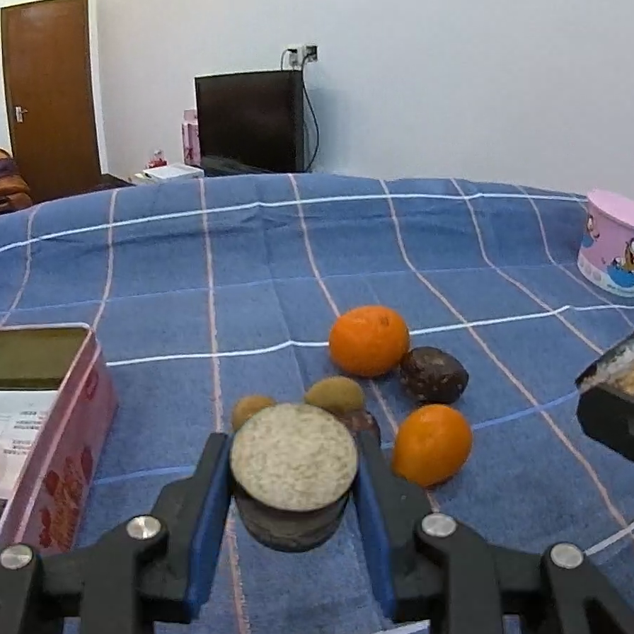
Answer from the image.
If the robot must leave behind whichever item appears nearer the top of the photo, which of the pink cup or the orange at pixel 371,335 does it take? the orange
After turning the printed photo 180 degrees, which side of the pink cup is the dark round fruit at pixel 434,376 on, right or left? right
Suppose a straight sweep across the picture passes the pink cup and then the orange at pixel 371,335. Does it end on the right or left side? left
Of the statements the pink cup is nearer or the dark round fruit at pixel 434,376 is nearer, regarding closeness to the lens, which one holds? the dark round fruit is nearer
